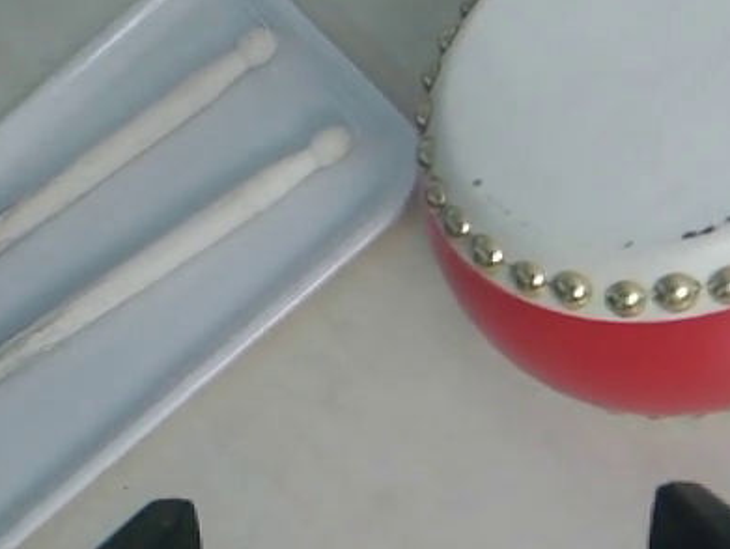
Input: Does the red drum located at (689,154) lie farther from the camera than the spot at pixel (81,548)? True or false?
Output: False
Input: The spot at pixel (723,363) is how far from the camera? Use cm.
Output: Roughly 22.1 centimetres
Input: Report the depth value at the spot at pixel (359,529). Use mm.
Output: Roughly 315 millimetres
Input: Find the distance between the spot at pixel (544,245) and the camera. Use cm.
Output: Roughly 21.5 centimetres
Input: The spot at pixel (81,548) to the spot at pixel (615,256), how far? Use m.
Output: Roughly 0.247 metres
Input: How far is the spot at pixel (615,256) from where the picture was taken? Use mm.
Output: Roughly 206 millimetres
